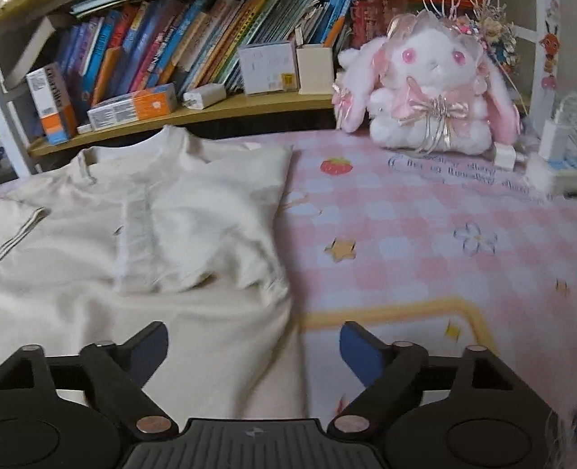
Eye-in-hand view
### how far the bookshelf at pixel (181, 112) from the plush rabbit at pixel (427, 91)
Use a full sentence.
The plush rabbit at pixel (427, 91) lies at a distance from the bookshelf at pixel (181, 112) of about 34.6 centimetres.

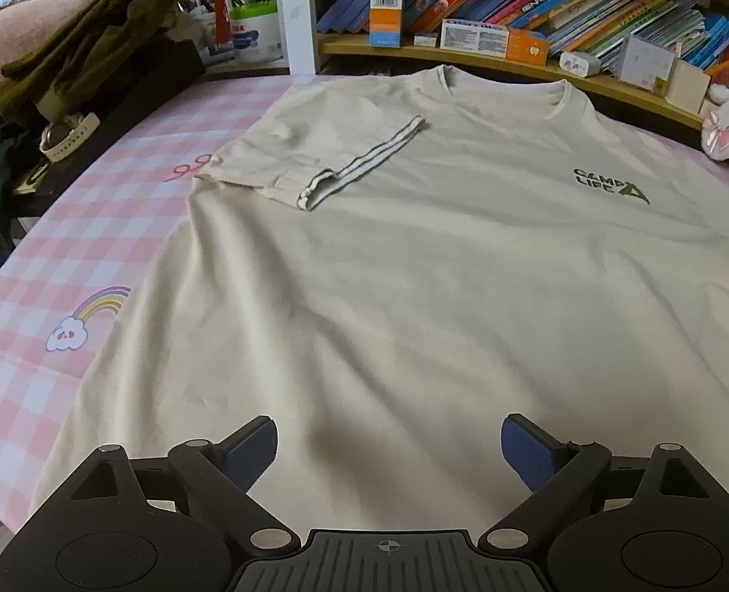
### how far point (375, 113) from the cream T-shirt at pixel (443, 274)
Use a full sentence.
The cream T-shirt at pixel (443, 274) lies at a distance from point (375, 113) of about 20.5 centimetres.

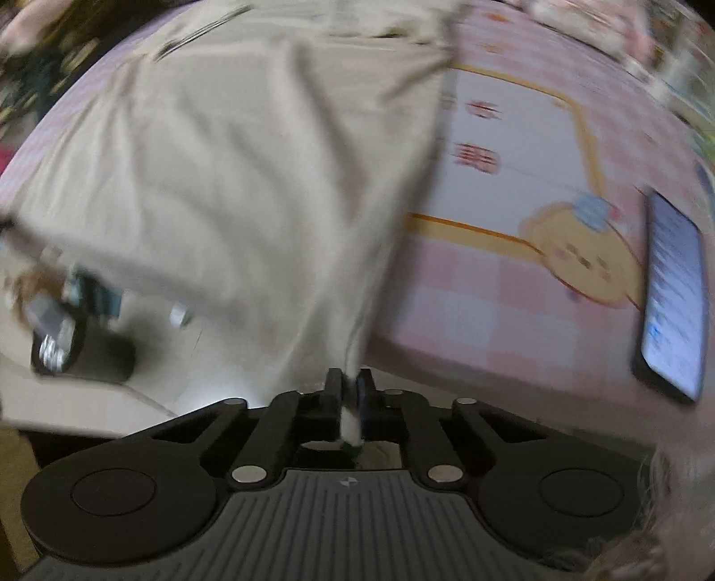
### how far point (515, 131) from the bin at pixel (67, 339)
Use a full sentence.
The bin at pixel (67, 339) lies at a distance from point (515, 131) of about 103.5 centimetres.

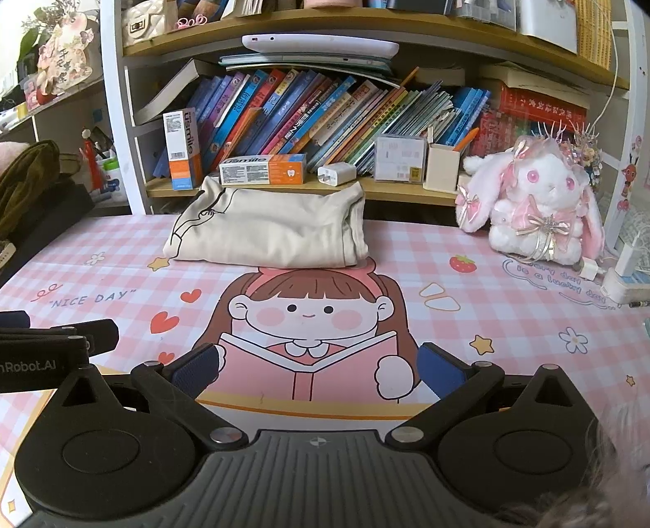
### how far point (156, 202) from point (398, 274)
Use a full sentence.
Point (398, 274) lies at a distance from point (156, 202) of about 47.4 centimetres.

